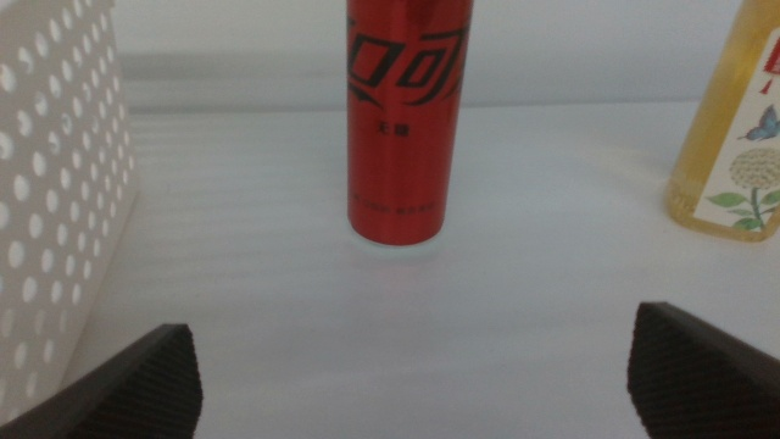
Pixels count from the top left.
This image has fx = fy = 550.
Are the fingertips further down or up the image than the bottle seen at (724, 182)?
down
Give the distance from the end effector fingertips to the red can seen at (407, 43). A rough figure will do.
15 centimetres
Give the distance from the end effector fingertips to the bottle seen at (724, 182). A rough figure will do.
26 centimetres
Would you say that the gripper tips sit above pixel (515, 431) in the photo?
yes
